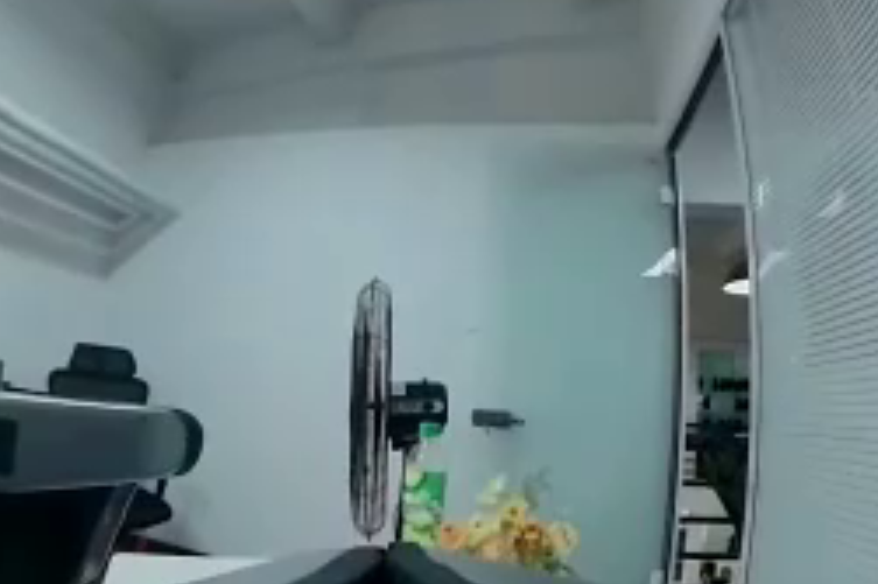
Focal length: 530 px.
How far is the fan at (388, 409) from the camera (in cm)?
155.6
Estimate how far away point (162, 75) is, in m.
3.358
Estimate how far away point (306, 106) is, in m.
3.030
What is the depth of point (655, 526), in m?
2.057
